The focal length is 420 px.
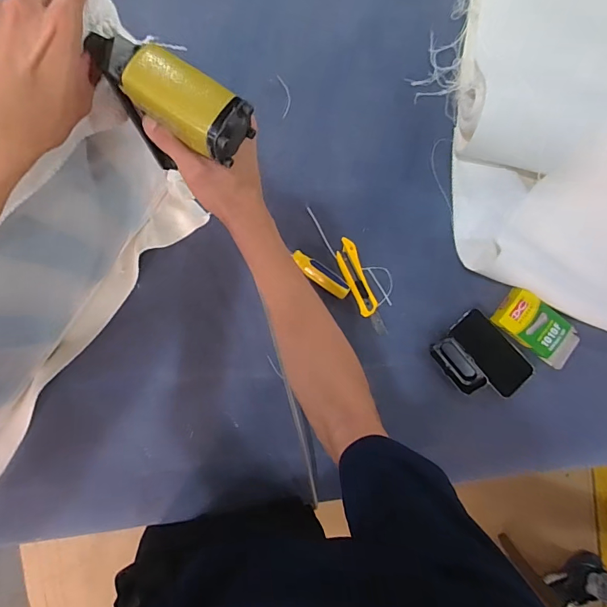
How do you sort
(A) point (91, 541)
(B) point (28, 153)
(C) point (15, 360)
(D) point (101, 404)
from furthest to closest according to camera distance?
(A) point (91, 541)
(D) point (101, 404)
(C) point (15, 360)
(B) point (28, 153)

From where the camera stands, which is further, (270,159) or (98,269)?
(270,159)

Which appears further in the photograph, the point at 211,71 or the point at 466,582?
the point at 211,71

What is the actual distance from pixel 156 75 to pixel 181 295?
17.00 inches

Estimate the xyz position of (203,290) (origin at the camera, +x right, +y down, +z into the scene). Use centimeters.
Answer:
(-16.9, -2.2, 69.8)

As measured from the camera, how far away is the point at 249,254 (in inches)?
15.70

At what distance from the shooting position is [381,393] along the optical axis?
0.739m

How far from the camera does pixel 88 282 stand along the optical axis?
60.7 cm

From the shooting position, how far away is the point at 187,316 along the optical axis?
0.700 m

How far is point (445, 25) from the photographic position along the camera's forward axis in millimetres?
741

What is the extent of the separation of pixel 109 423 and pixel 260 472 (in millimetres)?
262

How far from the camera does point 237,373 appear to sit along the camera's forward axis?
0.710 m

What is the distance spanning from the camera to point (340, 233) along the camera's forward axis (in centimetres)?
71.8

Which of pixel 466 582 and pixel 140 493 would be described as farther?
pixel 140 493

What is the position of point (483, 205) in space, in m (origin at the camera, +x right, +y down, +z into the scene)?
(0.310, -0.168, 0.713)

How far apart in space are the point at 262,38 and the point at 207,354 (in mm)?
543

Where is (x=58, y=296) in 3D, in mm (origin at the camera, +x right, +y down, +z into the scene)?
(-329, -10, 558)

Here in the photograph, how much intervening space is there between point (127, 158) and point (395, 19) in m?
0.546

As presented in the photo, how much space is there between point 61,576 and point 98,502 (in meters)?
1.063

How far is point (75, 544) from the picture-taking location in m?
1.422

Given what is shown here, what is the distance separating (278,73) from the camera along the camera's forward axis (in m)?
0.706

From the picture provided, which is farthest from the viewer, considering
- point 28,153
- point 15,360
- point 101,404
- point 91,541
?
point 91,541

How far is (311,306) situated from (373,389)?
0.381 metres
